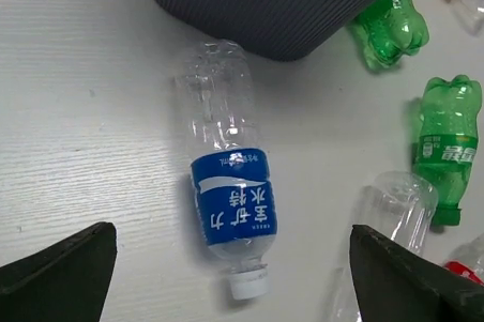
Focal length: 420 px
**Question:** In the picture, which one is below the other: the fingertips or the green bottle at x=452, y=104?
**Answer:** the fingertips

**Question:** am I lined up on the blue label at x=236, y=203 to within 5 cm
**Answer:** no

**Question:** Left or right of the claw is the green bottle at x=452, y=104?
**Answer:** right

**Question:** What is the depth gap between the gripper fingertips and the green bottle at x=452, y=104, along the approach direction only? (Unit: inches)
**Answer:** approximately 10.3 in

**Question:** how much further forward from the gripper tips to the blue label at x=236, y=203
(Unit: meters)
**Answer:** approximately 0.104 m

